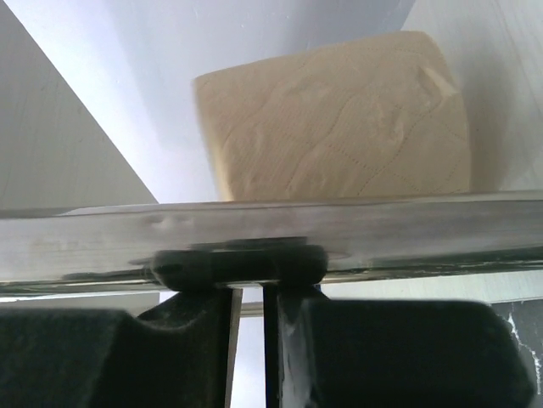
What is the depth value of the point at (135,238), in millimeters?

77 millimeters from the camera.

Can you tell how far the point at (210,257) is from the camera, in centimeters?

7.9 centimeters or so.

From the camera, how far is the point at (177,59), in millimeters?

426 millimeters, roughly.

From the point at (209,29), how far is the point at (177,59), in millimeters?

Estimated: 61 millimeters.

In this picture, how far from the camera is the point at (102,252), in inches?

3.1 inches or so.

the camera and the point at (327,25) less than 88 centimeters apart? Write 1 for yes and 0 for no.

1

